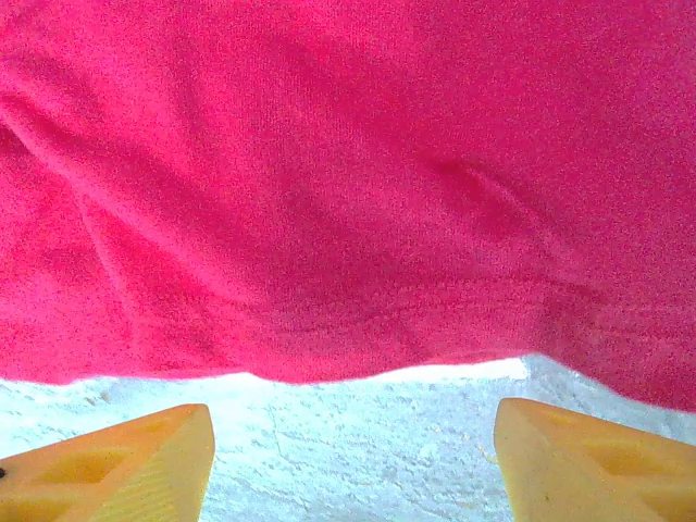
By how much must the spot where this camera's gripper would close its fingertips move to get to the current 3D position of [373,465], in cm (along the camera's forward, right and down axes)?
(5.5, 0.7, 3.6)

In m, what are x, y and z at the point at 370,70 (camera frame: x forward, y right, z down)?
(0.107, 0.005, -0.049)

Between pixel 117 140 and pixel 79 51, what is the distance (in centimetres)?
2.4

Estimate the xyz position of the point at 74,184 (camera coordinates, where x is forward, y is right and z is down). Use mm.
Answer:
(120, -79, -22)

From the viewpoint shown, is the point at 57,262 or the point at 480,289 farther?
the point at 57,262

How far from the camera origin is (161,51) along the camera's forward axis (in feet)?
0.363

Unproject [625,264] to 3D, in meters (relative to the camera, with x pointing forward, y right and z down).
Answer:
(0.110, 0.072, 0.001)

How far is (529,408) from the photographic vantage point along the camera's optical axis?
0.276ft

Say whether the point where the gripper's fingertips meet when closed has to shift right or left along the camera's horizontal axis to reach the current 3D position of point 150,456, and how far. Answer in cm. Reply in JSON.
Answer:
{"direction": "left", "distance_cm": 3.3}

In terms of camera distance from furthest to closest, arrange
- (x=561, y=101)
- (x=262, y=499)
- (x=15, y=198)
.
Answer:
(x=262, y=499), (x=15, y=198), (x=561, y=101)

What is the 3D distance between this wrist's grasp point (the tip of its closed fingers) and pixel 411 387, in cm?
4.9

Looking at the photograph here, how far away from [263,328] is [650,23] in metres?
0.122

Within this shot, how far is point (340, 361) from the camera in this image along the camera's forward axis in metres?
0.124

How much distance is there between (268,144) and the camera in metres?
0.114

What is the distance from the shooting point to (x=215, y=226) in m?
0.122

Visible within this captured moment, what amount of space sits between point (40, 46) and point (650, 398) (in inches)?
7.63

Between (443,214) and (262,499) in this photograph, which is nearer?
(443,214)

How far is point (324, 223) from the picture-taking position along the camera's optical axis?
0.389ft

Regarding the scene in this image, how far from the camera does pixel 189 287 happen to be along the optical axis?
129 mm

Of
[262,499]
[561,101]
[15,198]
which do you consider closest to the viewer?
[561,101]

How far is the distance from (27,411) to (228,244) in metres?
0.136

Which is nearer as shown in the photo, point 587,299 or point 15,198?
point 587,299

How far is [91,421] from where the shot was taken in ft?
0.567

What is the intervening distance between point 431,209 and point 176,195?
72mm

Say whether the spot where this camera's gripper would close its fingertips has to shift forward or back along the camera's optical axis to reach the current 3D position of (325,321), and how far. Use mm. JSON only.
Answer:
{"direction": "forward", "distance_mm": 29}

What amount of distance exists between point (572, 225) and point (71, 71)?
140 mm

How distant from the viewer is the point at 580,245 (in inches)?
4.32
